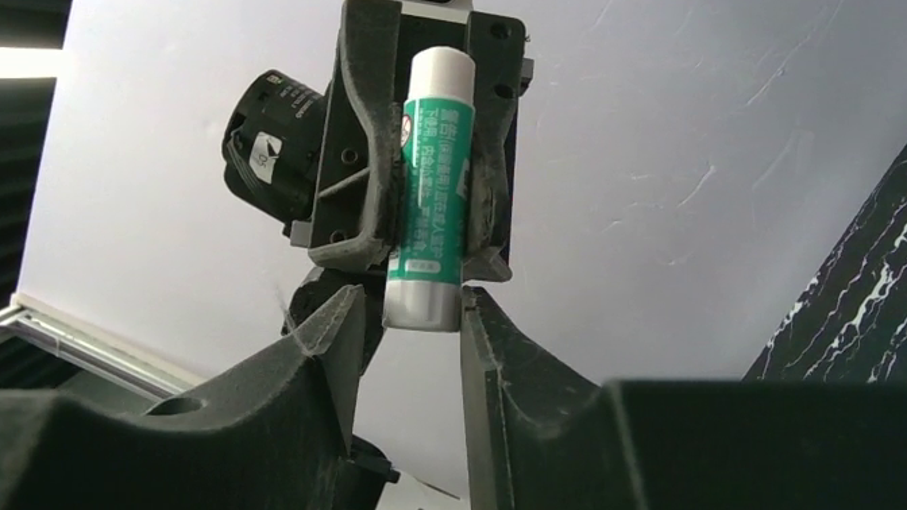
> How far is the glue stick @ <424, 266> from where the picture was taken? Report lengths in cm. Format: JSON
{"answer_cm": 14.1}
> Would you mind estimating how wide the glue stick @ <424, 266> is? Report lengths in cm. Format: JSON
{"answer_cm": 1.6}
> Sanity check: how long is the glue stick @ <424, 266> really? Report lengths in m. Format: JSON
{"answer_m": 0.075}
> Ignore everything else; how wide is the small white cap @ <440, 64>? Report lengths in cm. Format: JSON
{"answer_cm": 1.7}
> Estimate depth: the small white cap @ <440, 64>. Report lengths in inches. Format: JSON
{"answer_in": 6.1}
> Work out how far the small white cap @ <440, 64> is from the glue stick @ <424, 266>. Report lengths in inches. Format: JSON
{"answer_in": 2.1}
